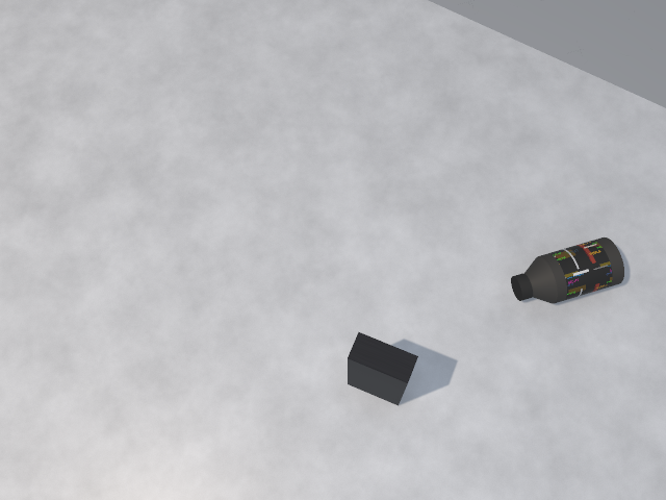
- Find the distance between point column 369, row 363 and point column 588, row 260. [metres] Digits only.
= 0.296
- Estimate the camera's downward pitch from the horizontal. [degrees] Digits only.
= 69
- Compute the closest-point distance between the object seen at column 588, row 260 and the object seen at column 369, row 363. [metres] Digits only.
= 0.160
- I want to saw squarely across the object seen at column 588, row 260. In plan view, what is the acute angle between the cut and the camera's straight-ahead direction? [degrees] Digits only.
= 17
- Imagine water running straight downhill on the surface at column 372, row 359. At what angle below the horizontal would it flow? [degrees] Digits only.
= 0
